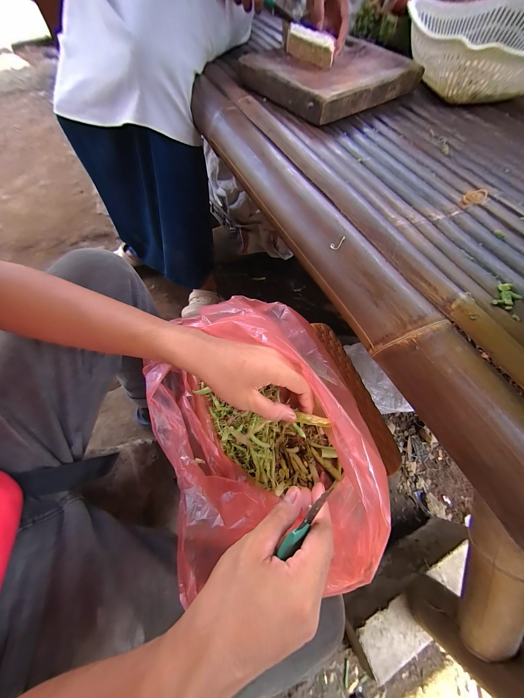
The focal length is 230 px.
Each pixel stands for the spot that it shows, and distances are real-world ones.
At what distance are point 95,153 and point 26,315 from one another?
59.8 centimetres

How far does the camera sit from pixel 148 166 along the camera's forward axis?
0.517 meters

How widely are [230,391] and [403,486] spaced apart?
85.5cm

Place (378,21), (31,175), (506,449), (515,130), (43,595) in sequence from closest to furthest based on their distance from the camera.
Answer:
(506,449) < (43,595) < (515,130) < (378,21) < (31,175)

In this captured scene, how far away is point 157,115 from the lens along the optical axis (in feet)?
1.391

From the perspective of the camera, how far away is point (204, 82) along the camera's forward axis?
1.491ft

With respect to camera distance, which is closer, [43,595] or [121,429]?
[43,595]

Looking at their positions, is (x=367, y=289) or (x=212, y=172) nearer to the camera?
(x=367, y=289)

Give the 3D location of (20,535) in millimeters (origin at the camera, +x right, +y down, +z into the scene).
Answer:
(-269, 208, 251)

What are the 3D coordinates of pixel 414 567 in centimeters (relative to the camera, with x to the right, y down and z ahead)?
(38.1, 54.3, 56.1)

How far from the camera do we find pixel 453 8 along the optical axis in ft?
1.586

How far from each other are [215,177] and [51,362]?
0.979 m

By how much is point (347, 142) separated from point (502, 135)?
304 millimetres

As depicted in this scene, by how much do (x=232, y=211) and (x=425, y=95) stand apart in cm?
69.4

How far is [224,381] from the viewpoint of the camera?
0.219 metres

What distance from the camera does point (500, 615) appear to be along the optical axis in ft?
0.940

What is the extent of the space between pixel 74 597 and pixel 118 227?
91.4cm

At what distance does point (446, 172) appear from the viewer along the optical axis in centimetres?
36.0

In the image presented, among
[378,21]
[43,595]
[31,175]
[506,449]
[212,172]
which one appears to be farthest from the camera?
[31,175]

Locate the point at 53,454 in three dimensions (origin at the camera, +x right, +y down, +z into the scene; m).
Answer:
(-0.277, 0.140, 0.299)

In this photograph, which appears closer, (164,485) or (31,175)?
(164,485)

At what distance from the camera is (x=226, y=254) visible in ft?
3.504

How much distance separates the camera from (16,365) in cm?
27.6
